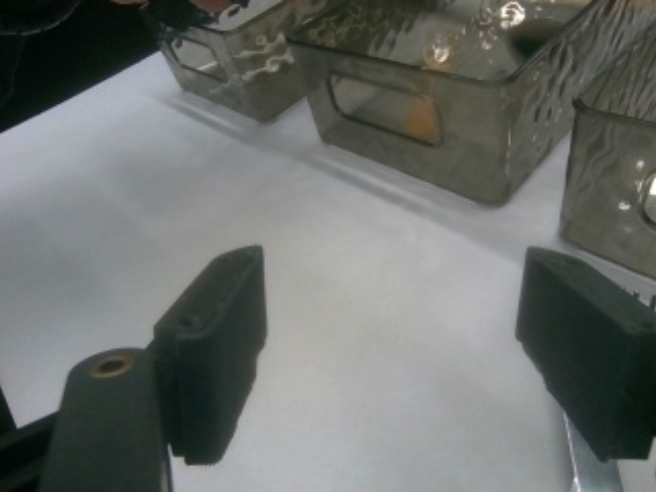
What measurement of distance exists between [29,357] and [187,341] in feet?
0.798

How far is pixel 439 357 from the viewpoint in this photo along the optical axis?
193 millimetres

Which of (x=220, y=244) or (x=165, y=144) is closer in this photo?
(x=220, y=244)

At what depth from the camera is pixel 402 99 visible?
0.813ft

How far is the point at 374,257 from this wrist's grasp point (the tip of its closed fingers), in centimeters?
13.0

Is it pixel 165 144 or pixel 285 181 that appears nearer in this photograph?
pixel 285 181

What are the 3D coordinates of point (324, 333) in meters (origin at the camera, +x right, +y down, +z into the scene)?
(-0.001, 0.042, 0.216)

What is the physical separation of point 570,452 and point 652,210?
0.324 feet

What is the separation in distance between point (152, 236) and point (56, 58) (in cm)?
38.7

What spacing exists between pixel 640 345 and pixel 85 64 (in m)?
0.652

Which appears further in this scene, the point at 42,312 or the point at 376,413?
the point at 42,312

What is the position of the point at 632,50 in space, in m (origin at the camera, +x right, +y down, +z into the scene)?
(0.131, -0.084, 0.183)

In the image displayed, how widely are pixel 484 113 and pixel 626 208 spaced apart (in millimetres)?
73

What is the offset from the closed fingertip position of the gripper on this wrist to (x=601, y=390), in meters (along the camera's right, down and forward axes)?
(0.030, 0.017, -0.042)

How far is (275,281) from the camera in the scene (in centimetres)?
24.7

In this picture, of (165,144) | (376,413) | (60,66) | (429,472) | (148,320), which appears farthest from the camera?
(60,66)

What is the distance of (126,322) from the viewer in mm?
254

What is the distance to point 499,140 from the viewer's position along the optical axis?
0.690 ft

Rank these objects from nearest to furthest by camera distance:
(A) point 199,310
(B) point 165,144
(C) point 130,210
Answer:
(A) point 199,310, (C) point 130,210, (B) point 165,144

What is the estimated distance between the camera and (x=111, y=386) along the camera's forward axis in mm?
63

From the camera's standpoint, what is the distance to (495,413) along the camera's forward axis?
171mm

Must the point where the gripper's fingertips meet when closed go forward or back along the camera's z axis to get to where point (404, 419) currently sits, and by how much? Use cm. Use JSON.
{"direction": "forward", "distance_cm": 6.7}

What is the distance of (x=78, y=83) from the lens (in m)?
0.567

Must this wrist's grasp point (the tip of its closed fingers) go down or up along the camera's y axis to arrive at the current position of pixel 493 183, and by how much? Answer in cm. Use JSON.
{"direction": "up", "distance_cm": 4.0}

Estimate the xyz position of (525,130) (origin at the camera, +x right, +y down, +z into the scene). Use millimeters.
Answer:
(100, -59, 220)

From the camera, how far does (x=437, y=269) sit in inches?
8.88

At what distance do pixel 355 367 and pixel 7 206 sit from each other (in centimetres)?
34.0
